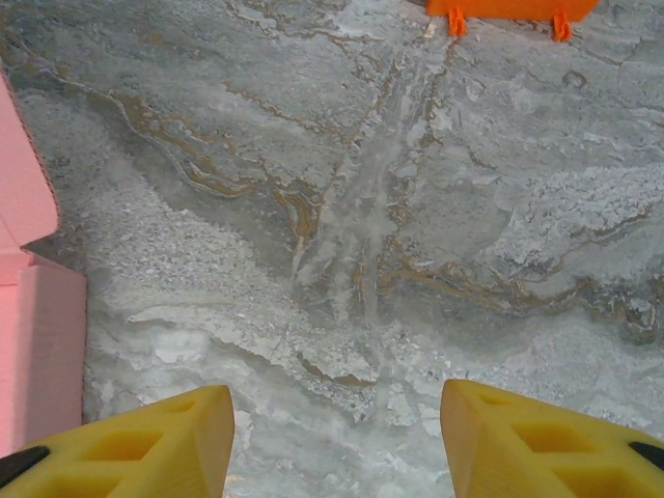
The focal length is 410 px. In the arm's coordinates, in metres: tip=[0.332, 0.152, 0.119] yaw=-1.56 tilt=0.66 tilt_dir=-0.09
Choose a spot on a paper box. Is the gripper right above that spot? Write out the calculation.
Paper box: pixel (43, 295)
Spot straight below the gripper: (321, 369)
Gap right in the image ≈ -0.108 m
Gap up in the image ≈ 0.032 m
Image right, in the arm's axes = (cos(yaw), sin(yaw)) = (cos(-1.56), sin(-1.56)) = (0.011, -1.000)
Image up, in the arm's axes = (-sin(yaw), cos(yaw)) = (1.000, 0.011)
Move = gap right × image right + gap up × image up = -0.108 × (0.011, -1.000) + 0.032 × (1.000, 0.011) = (0.031, 0.108) m
New position = tip + move = (0.332, 0.152) + (0.031, 0.108) = (0.363, 0.260) m
Distance to move = √(0.031² + 0.108²) = 0.112 m
Lined up (within 0.02 m)? 0.112 ≥ 0.02, so no
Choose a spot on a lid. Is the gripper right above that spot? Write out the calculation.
Lid: pixel (28, 208)
Spot straight below the gripper: (321, 369)
Gap right in the image ≈ -0.095 m
Gap up in the image ≈ 0.057 m
Image right, in the arm's axes = (cos(yaw), sin(yaw)) = (cos(-1.56), sin(-1.56)) = (0.011, -1.000)
Image up, in the arm's axes = (-sin(yaw), cos(yaw)) = (1.000, 0.011)
Move = gap right × image right + gap up × image up = -0.095 × (0.011, -1.000) + 0.057 × (1.000, 0.011) = (0.056, 0.096) m
New position = tip + move = (0.332, 0.152) + (0.056, 0.096) = (0.388, 0.248) m
Distance to move = √(0.056² + 0.096²) = 0.111 m
Lined up (within 0.02 m)? 0.111 ≥ 0.02, so no
